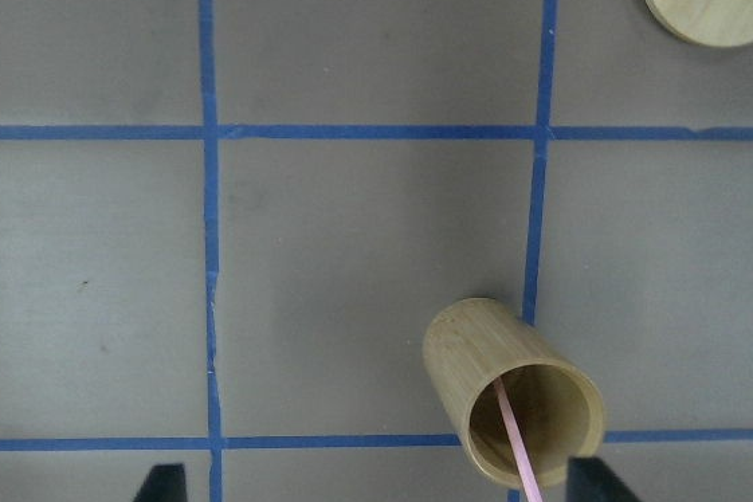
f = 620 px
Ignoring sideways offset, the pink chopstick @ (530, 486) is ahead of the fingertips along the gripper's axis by 0.184 meters.
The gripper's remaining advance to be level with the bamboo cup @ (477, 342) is 0.227 meters.
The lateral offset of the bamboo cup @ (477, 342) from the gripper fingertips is 0.081 meters to the right.
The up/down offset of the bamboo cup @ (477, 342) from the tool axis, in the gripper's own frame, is 0.026 meters down.
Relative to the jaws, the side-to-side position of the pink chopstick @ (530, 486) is 0.103 meters to the right.
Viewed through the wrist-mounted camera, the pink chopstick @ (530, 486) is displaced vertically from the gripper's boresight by 0.098 meters down.
